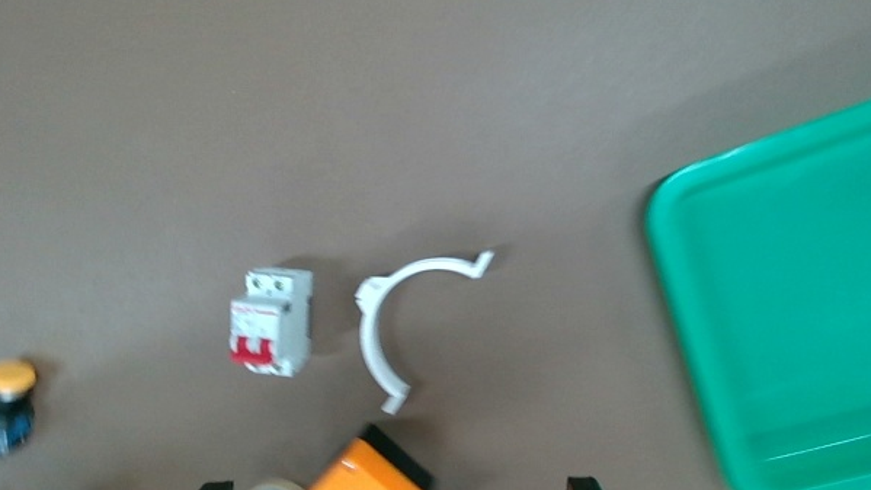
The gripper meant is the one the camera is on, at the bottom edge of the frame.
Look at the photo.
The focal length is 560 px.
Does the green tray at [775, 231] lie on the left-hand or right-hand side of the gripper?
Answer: right
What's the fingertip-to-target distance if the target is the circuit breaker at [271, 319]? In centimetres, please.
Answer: about 26.8 cm
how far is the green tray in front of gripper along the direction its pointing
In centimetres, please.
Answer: about 24.0 cm
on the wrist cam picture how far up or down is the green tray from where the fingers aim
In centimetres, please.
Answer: up 6.9 cm
